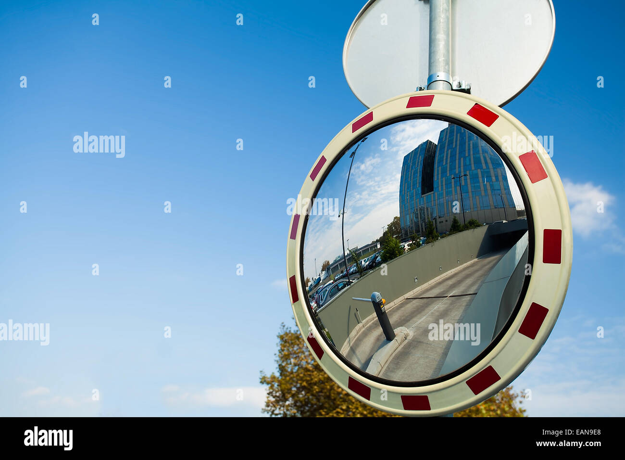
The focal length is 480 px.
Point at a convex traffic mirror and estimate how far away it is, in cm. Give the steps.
Location: (430, 254)
Opposite edges: (397, 412), (460, 94)
Size in pixels = sqrt((460 - 397)**2 + (412 - 94)**2) = 324 px
Physical size ~ 84.6 cm
Depth = focal length * physical size / size in pixels = 480 * 84.6 / 324 = 125.3 cm
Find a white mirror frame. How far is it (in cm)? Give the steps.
Location: (541, 268)
Opposite edges: (429, 414), (483, 101)
Size in pixels = sqrt((483 - 429)**2 + (414 - 101)**2) = 318 px
Physical size ~ 75.5 cm
Depth = focal length * physical size / size in pixels = 480 * 75.5 / 318 = 114.0 cm
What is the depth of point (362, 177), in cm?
141.1
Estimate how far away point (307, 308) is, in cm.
147.4
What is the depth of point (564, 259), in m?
1.063
